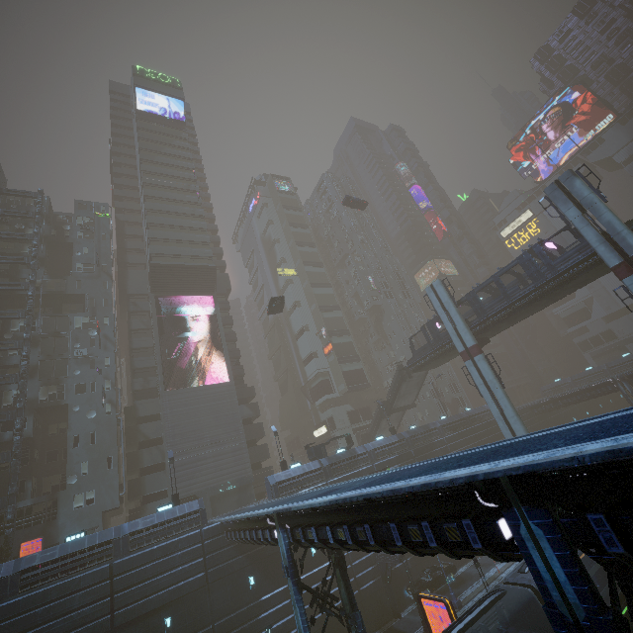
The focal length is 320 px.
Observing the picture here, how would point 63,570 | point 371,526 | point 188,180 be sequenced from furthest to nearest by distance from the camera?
point 188,180
point 63,570
point 371,526

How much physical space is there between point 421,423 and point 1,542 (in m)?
62.7

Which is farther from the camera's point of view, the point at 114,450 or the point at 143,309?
the point at 143,309

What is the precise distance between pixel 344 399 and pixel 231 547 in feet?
126

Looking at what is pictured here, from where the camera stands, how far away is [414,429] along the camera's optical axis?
1599 inches

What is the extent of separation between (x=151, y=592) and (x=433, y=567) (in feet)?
79.7

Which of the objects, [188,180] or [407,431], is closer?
[407,431]

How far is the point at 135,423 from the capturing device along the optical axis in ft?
137

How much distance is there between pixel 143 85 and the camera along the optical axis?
198ft

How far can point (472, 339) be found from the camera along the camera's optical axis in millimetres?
31703

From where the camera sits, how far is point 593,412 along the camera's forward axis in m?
60.4

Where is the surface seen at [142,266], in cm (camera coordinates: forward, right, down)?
(5100, -2797, -805)

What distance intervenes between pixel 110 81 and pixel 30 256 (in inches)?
2165

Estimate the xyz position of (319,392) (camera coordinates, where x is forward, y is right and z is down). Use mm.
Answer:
(62094, 679, 14844)

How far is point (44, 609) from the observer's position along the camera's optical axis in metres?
19.7

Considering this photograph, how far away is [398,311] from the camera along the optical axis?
239 feet

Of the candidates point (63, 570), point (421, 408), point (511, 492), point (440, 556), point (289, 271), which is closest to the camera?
point (511, 492)

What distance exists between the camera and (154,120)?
6119 centimetres

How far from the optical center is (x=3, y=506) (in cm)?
2845

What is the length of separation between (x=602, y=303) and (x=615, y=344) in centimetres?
990

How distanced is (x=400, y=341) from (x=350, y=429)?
23093mm

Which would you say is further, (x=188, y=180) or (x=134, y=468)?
(x=188, y=180)

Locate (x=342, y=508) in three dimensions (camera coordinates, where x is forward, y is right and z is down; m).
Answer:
(10.79, 0.89, 6.56)
